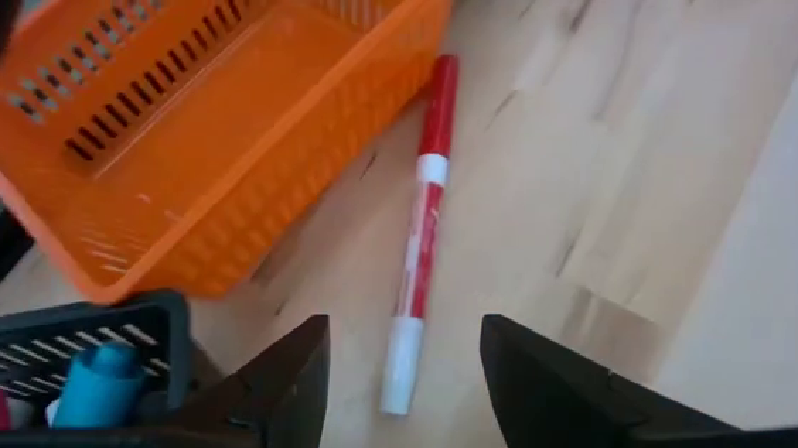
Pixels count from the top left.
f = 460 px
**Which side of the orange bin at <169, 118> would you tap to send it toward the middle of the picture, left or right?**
left

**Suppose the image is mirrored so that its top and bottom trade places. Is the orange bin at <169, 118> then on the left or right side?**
left

